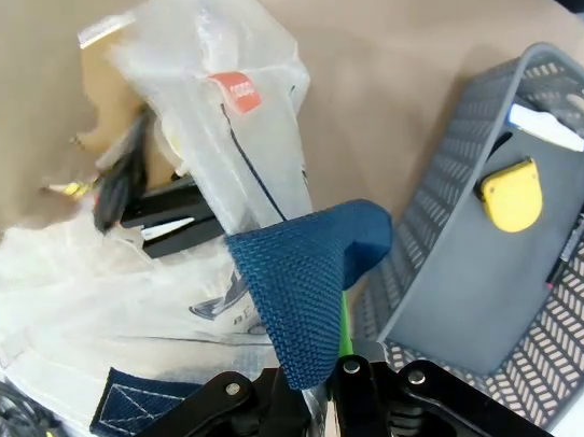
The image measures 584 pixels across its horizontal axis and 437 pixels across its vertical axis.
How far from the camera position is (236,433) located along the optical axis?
0.300 ft

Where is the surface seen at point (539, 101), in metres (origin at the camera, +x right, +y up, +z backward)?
(0.229, 0.110, -0.302)

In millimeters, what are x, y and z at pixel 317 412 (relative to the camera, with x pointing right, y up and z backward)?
(6, -48, -89)

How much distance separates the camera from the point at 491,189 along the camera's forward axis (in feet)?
1.08

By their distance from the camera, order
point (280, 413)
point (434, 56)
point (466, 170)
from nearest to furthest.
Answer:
point (280, 413) < point (466, 170) < point (434, 56)

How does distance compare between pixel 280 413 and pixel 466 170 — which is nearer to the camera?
pixel 280 413

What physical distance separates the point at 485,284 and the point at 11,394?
697mm

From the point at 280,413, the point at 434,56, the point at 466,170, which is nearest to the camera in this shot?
the point at 280,413

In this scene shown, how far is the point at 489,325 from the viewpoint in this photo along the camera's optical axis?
37.8 centimetres

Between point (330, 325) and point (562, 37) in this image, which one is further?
point (562, 37)

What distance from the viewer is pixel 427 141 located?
13.57 inches

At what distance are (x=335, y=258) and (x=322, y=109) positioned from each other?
262 millimetres

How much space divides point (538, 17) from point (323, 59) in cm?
23.2

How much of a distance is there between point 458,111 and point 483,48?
0.08 metres

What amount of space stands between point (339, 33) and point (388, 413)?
1.068 feet

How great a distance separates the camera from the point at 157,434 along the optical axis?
7.9cm

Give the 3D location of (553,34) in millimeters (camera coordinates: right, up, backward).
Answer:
(269, 191, -309)

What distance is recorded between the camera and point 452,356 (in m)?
0.39

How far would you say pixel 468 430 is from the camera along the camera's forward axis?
7.6 centimetres

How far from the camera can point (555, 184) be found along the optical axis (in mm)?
342

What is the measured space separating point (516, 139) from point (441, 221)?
0.566 ft

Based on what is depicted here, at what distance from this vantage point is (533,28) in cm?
31.1
